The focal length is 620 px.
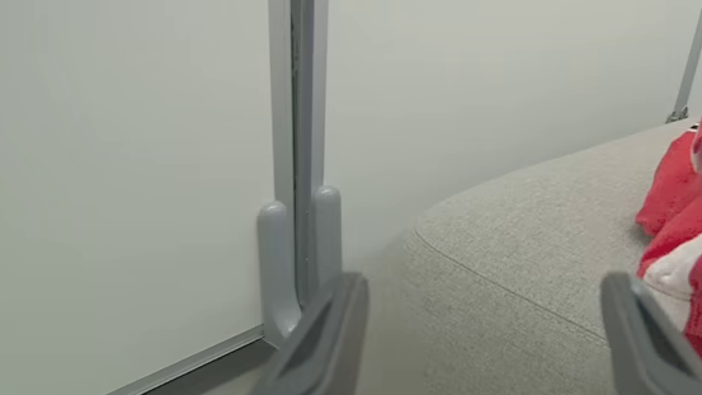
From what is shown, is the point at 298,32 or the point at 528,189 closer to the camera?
the point at 528,189

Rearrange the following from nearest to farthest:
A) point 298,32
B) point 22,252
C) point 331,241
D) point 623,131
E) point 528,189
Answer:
point 528,189, point 22,252, point 298,32, point 331,241, point 623,131

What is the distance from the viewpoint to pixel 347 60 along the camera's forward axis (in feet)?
2.498

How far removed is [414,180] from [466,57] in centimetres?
19.0

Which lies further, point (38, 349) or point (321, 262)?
point (321, 262)

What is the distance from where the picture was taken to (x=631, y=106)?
124.1cm

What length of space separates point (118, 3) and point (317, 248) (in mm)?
362

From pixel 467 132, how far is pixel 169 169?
0.452 m

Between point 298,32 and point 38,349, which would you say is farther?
point 298,32

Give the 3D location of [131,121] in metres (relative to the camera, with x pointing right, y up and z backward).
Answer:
(-0.193, 0.067, -0.628)

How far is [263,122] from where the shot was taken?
0.721 metres

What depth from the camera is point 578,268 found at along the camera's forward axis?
1.339 ft

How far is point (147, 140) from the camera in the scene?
644 millimetres

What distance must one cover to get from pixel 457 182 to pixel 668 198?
57.1cm

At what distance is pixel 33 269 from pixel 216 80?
23.8cm

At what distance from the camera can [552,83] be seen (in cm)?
103.4

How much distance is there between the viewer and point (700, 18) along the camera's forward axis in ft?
4.217

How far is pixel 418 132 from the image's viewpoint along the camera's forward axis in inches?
34.60

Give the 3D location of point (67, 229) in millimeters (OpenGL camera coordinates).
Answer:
(-247, -30, -624)

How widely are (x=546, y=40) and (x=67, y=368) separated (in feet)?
2.582

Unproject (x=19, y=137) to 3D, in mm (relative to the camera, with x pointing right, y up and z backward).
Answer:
(-261, 46, -574)

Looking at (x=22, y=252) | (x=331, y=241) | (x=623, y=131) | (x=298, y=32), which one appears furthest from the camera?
(x=623, y=131)

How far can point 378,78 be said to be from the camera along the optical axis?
2.624 feet
